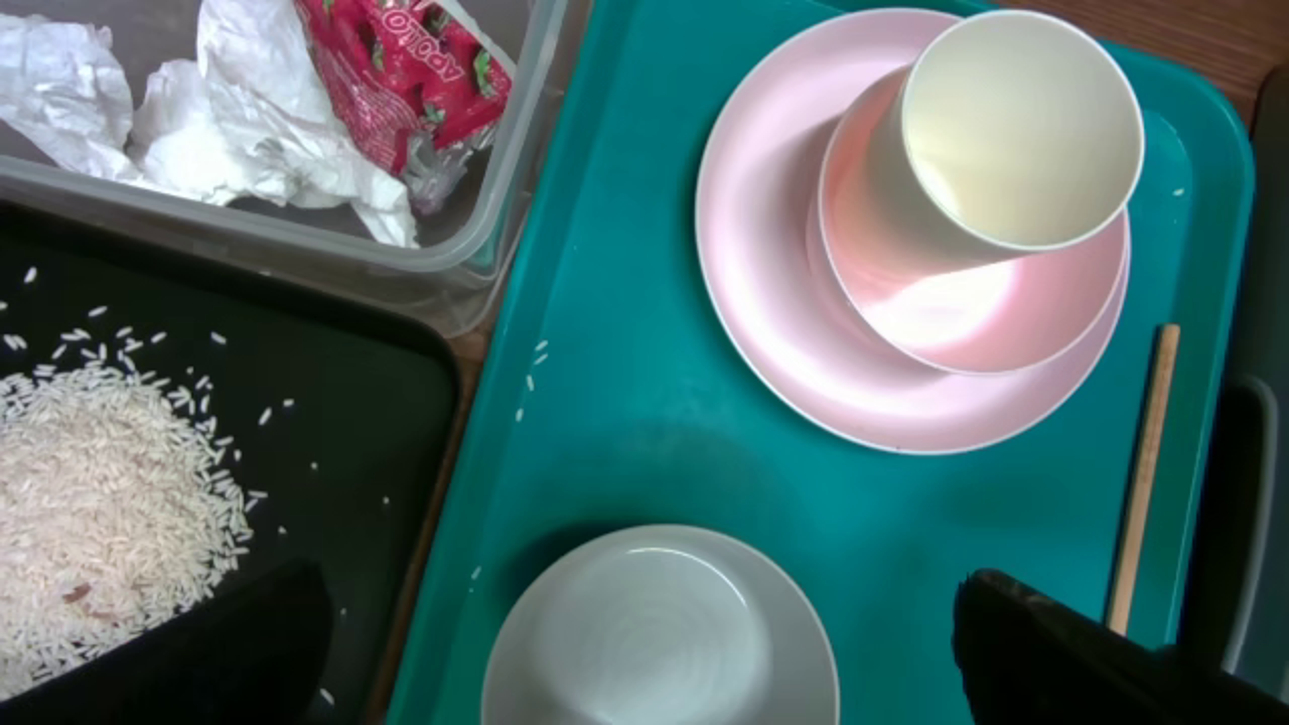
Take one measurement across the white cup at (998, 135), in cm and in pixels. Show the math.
Actual size ≈ 8.2 cm
Endpoints: (867, 163), (1139, 106)
Apparent size = √((1139 − 867)² + (163 − 106)²) = 278 px
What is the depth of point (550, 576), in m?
0.225
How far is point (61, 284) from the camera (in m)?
0.252
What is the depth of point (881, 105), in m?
0.217
